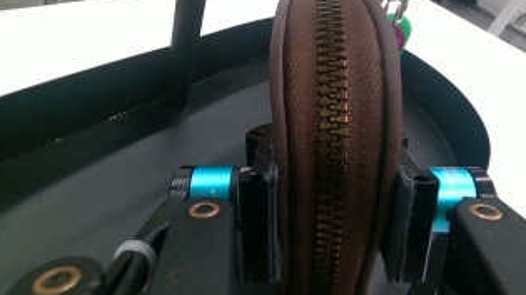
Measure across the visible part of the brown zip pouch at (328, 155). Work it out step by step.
True size ≈ 2.8 cm
Edge pixels: (275, 158), (398, 153)
Apparent size = √((398 - 275)² + (158 - 153)²) = 123 px
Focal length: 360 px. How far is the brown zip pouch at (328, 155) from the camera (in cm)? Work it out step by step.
Distance = focal length × true size / apparent size = 360 × 2.8 / 123 = 8.2 cm
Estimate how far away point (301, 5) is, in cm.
8.9
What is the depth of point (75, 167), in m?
0.147
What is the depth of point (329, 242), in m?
0.085
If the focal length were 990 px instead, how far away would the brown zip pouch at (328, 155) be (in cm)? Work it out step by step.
Distance = focal length × true size / apparent size = 990 × 2.8 / 123 = 22.5 cm
